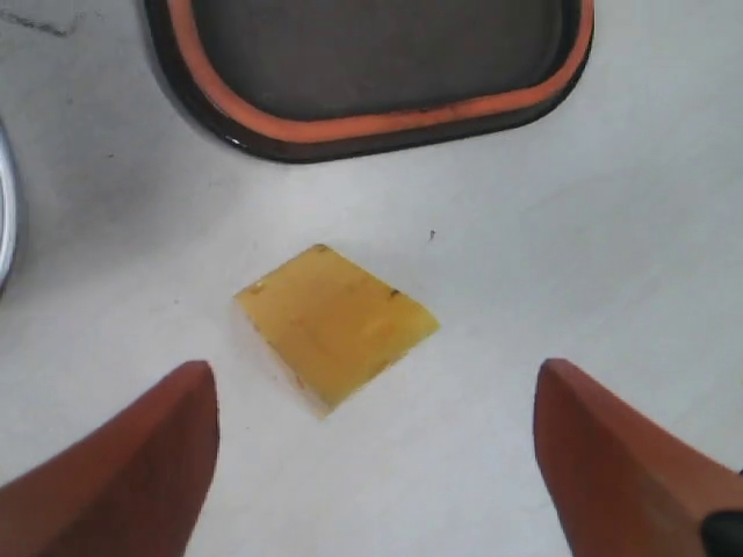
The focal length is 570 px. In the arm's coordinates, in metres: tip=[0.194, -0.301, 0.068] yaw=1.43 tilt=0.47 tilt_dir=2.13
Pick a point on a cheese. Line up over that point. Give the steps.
Cheese: at (336, 328)
Where the gripper would land: (366, 396)
Offset right in the picture ≈ -0.002 m
Offset up in the picture ≈ 0.012 m
Picture right, in the arm's axes = (cos(yaw), sin(yaw)) = (cos(1.43), sin(1.43)) = (0.140, 0.990)
Picture up, in the arm's axes = (-sin(yaw), cos(yaw)) = (-0.990, 0.140)
Move = offset right × picture right + offset up × picture up = -0.002 × (0.140, 0.990) + 0.012 × (-0.990, 0.140) = (-0.012, 0.000) m
Goal = tip + move = (0.194, -0.301) + (-0.012, 0.000) = (0.182, -0.301) m
Length of the move = √((-0.012)² + 0.000²) = 0.012 m
Lined up to begin with (within 0.02 m)? 0.012 < 0.02, so yes
